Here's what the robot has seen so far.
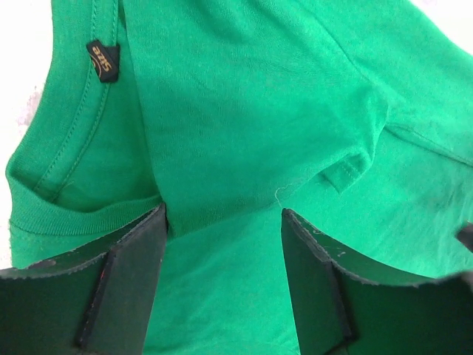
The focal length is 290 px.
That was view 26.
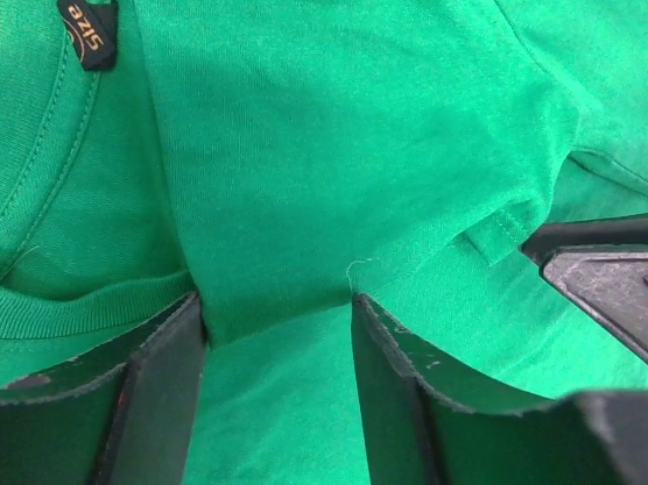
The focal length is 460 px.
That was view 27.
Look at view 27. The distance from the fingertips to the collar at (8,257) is 8.0 cm.
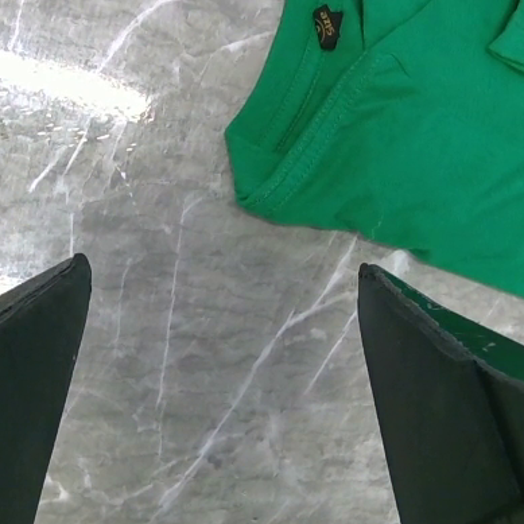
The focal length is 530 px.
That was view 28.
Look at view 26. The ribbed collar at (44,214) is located 8.4 cm from the end effector's fingertips.
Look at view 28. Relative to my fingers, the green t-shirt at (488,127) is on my right.
